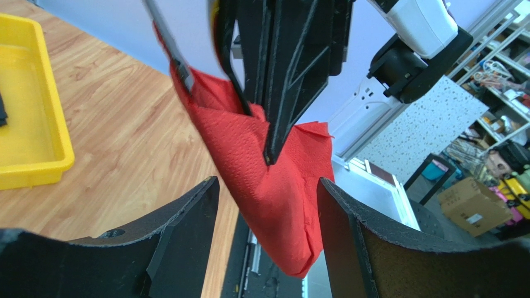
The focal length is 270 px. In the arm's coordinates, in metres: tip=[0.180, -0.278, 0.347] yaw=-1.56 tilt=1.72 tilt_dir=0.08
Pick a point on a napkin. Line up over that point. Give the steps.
Napkin: at (273, 180)
Where the gripper would land: (267, 185)
Error right in the image ≈ -0.001 m
Error up in the image ≈ -0.005 m
Image right, in the arm's axes = (cos(yaw), sin(yaw)) = (cos(-1.56), sin(-1.56)) = (0.011, -1.000)
Image up, in the arm's axes = (-sin(yaw), cos(yaw)) = (1.000, 0.011)
Move = error right × image right + error up × image up = -0.001 × (0.011, -1.000) + (-0.005) × (1.000, 0.011) = (-0.005, 0.001) m
New position = tip + move = (0.180, -0.278) + (-0.005, 0.001) = (0.175, -0.277) m
Length of the move = √((-0.005)² + 0.001²) = 0.005 m
Lined up already (within 0.02 m)? 0.005 < 0.02, so yes
